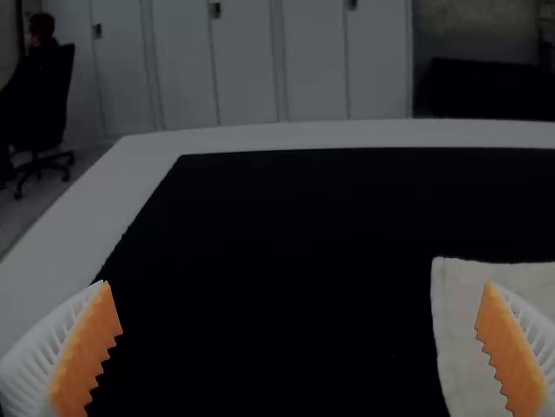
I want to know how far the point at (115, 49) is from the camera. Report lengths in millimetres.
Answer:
3139 millimetres
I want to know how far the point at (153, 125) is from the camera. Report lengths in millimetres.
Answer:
3422 millimetres
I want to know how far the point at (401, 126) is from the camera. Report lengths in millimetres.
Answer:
1042 millimetres
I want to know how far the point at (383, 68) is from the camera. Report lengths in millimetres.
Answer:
3216 millimetres
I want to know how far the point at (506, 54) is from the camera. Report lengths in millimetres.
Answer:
3445 millimetres
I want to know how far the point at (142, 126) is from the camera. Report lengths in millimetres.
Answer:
3424 millimetres
